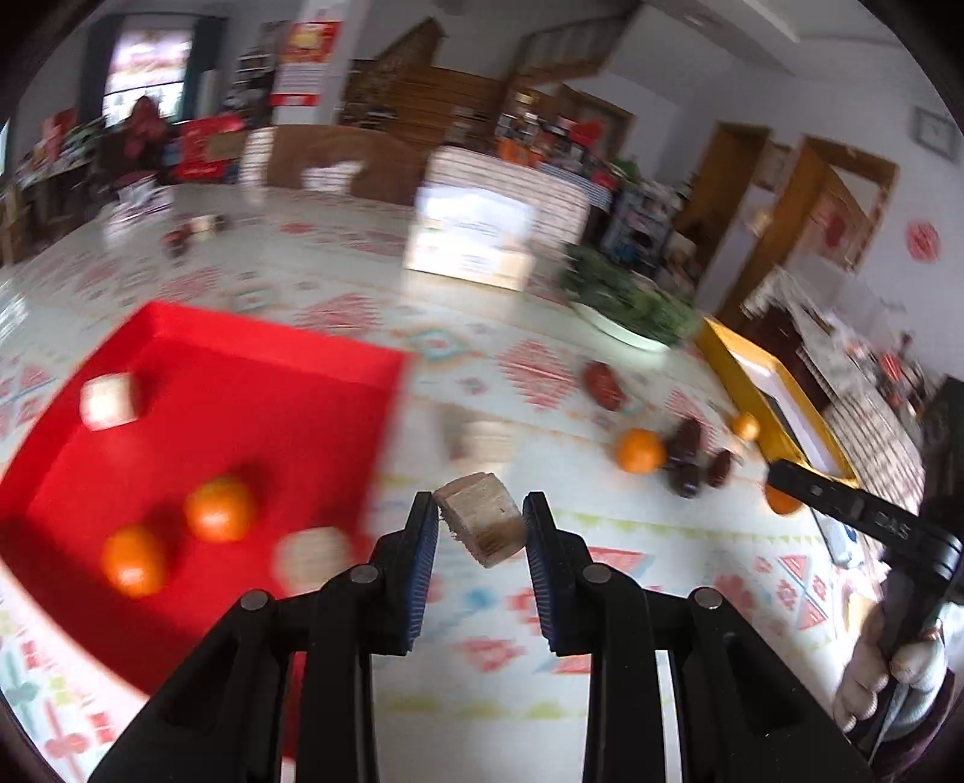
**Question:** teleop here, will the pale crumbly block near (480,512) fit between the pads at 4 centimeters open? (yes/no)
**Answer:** yes

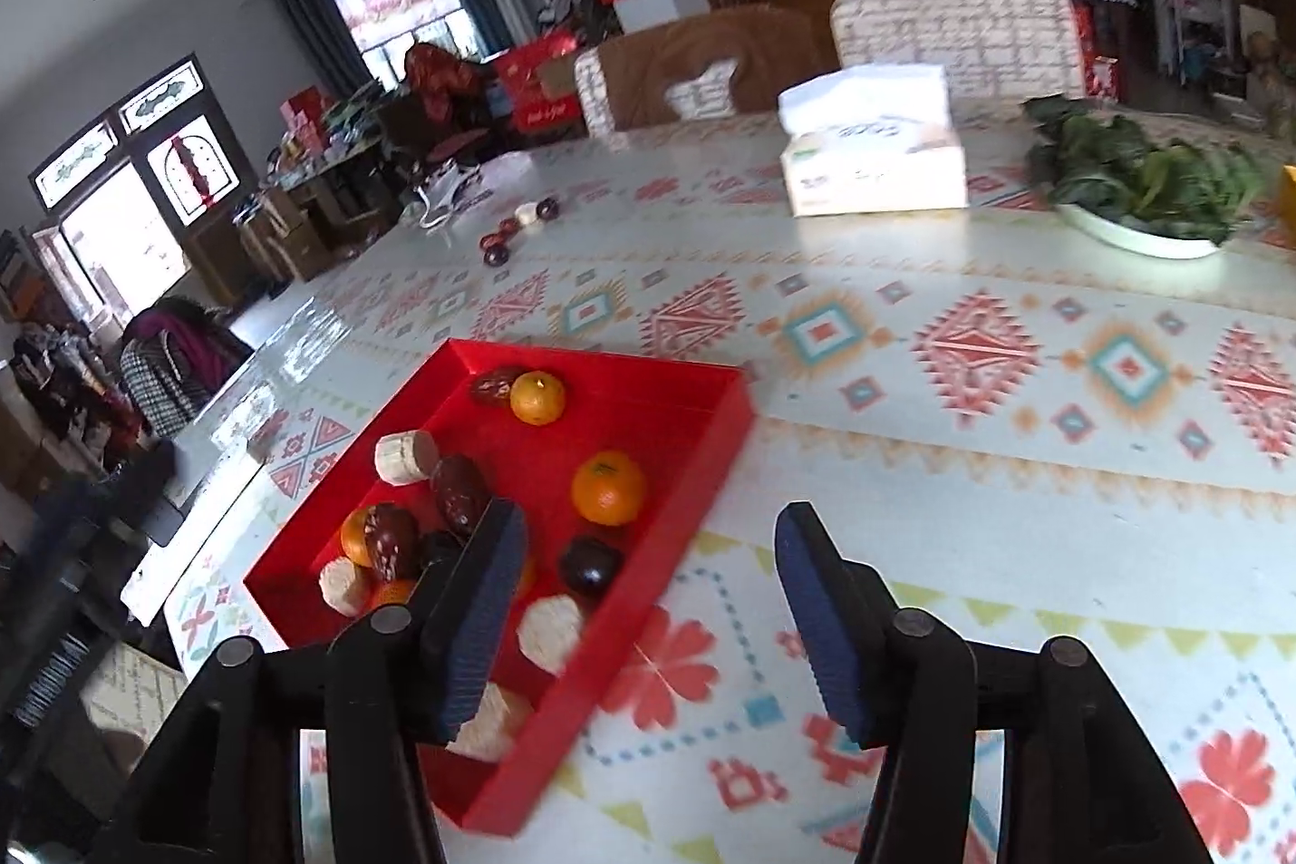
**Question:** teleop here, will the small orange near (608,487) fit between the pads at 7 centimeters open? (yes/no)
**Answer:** yes

